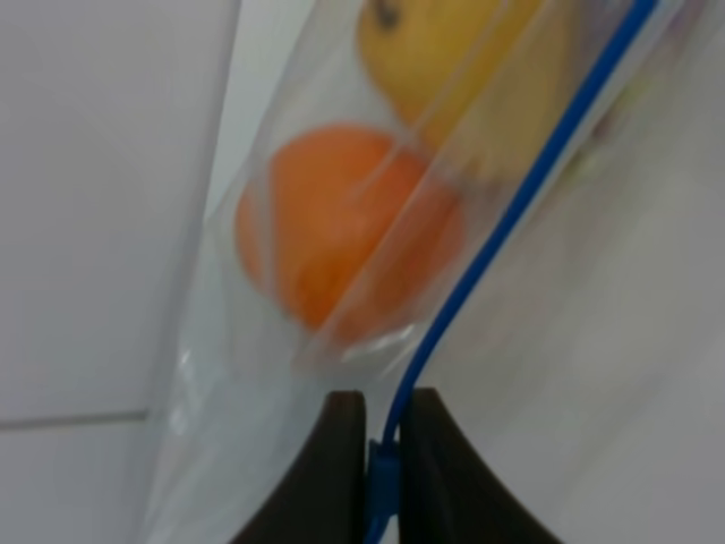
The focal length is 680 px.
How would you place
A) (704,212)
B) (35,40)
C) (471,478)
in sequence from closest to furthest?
(471,478), (704,212), (35,40)

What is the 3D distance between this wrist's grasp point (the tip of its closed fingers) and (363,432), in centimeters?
2.0

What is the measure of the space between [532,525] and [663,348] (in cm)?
12.8

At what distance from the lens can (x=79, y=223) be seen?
0.361m

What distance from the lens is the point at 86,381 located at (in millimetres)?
361

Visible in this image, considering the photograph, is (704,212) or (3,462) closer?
(704,212)

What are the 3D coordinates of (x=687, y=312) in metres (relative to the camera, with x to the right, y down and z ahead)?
(0.086, 0.010, 0.188)

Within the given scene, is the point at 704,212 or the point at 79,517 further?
the point at 79,517

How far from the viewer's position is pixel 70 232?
1.183 feet

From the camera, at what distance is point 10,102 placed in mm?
338

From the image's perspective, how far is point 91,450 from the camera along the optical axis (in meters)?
0.371

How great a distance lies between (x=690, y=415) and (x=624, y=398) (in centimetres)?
1.8

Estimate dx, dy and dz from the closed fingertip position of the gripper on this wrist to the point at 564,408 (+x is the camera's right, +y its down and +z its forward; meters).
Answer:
(0.056, 0.010, 0.086)

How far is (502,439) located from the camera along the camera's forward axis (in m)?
0.221

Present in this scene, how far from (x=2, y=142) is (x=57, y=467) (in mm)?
172

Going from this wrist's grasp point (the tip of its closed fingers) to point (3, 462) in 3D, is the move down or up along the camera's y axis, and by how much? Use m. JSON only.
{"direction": "down", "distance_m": 0.069}

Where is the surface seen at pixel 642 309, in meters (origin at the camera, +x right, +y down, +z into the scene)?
(0.078, 0.010, 0.196)

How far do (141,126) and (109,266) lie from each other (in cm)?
7.5

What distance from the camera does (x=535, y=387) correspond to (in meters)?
0.216

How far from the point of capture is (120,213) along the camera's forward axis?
1.183 ft

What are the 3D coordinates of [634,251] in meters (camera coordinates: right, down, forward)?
(0.076, -0.007, 0.198)

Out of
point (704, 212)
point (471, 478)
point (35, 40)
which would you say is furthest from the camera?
point (35, 40)

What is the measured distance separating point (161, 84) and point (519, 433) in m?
0.255

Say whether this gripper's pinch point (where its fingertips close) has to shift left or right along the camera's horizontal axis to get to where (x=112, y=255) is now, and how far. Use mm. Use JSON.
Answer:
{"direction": "left", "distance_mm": 137}

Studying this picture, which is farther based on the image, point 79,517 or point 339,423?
point 79,517

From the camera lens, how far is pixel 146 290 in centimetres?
35.3
